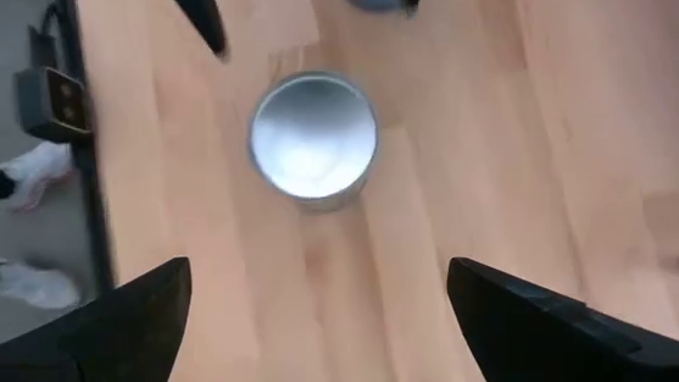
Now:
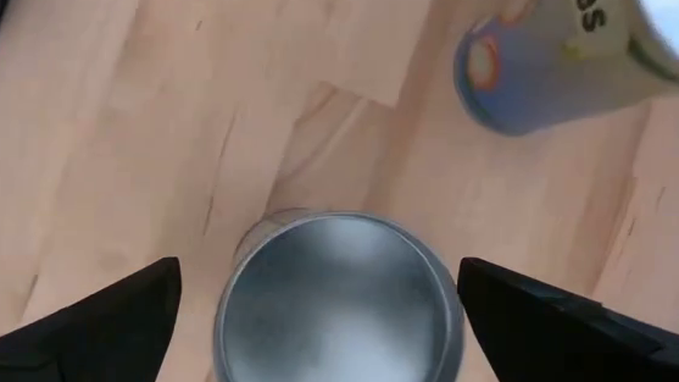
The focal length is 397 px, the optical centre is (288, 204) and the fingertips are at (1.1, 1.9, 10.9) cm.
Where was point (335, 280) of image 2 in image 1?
[307, 110]
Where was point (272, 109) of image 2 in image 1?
[252, 85]
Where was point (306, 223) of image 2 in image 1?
[282, 91]
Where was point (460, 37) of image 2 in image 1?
out of view
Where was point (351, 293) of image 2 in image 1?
[318, 111]
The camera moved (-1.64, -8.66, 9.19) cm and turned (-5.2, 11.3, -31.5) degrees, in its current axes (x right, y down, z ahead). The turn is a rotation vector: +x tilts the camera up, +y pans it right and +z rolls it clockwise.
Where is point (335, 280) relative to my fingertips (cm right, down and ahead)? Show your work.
In image 1: (307, 110)
Lens distortion: small
With the camera's turn undone = (307, 110) rotated by (5.2, -11.3, 31.5) degrees = (289, 76)
Disparity in y = 76 - 280 = -204 px
Pixels from centre = 76 - 204 = -128 px
Depth = (focal length × move down - pixels from centre × move ahead) / disparity = (397 × (-8.66) - (-128) × 9.19) / (-204) = (-3438.02 - (-1176.32)) / (-204) = -2261.7 / (-204) = 11.1 cm
Right of the camera = (x - centre x) × depth / focal length = (335 - 288) × 11.1 / 397 = 1.3 cm
Down from the camera = (y - centre y) × depth / focal length = (280 - 204) × 11.1 / 397 = 2.1 cm
Offset = (right, down, depth) - fingertips = (1.3, 2.1, 11.1) - (1.1, 1.9, 10.9) = (0.2, 0.2, 0.2) cm
Would closing now pinch that exact spot? yes
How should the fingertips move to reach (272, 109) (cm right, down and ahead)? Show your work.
In image 1: (252, 85)
Lens distortion: small
With the camera's turn undone = (252, 85) rotated by (5.2, -11.3, 31.5) degrees = (255, 20)
Disparity in y = 20 - 109 = -89 px
Pixels from centre = 20 - 204 = -184 px
Depth = (focal length × move down - pixels from centre × move ahead) / disparity = (397 × (-8.66) - (-184) × 9.19) / (-89) = (-3438.02 - (-1690.96)) / (-89) = -1747.06 / (-89) = 19.6 cm
Right of the camera = (x - centre x) × depth / focal length = (272 - 288) × 19.6 / 397 = -0.8 cm
Down from the camera = (y - centre y) × depth / focal length = (109 - 204) × 19.6 / 397 = -4.7 cm
Offset = (right, down, depth) - fingertips = (-0.8, -4.7, 19.6) - (1.1, 1.9, 10.9) = (-1.9, -6.6, 8.7) cm
Would closing now pinch that exact spot? no
